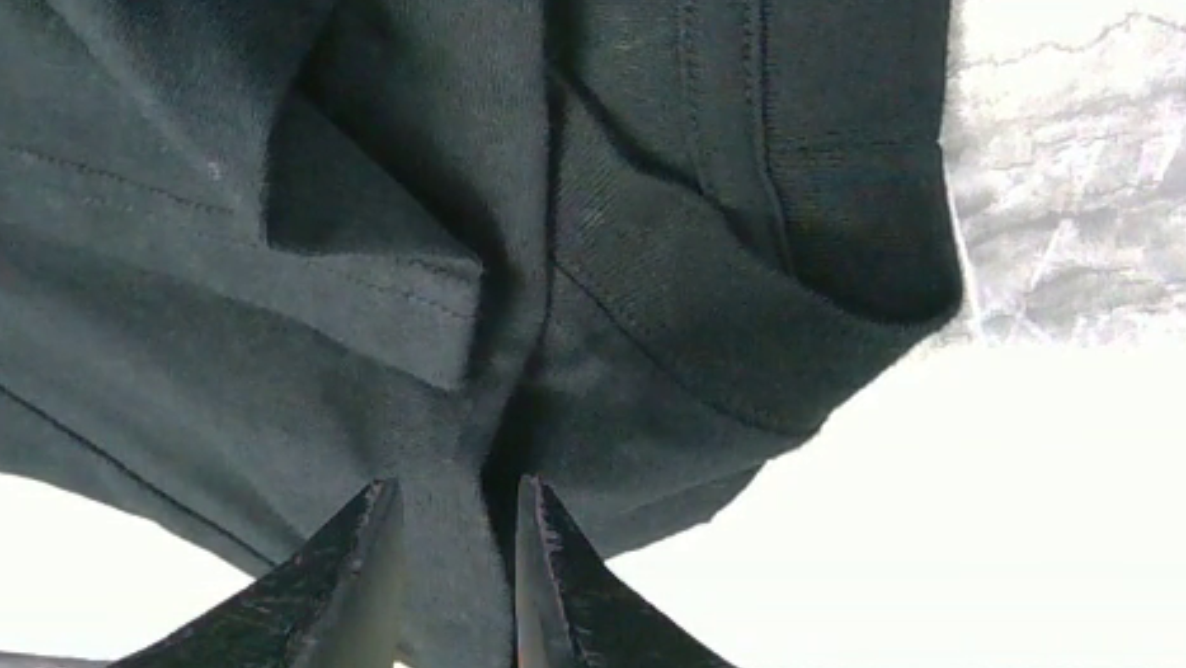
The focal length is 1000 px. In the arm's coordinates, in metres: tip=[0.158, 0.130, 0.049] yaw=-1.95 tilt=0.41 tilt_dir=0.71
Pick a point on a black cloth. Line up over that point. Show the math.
Black cloth: at (222, 148)
Where the gripper would land: (523, 392)
Gap right in the picture ≈ -0.034 m
Gap up in the picture ≈ 0.050 m
Picture right, in the arm's axes = (cos(yaw), sin(yaw)) = (cos(-1.95), sin(-1.95)) = (-0.370, -0.929)
Picture up, in the arm's axes = (-sin(yaw), cos(yaw)) = (0.929, -0.370)
Move = gap right · picture right + gap up · picture up = -0.034 · (-0.370, -0.929) + 0.050 · (0.929, -0.370) = (0.059, 0.013) m
Target = tip + move = (0.158, 0.130) + (0.059, 0.013) = (0.217, 0.143) m
Length of the move = √(0.059² + 0.013²) = 0.060 m
Lined up already (within 0.02 m)? 0.060 ≥ 0.02, so no
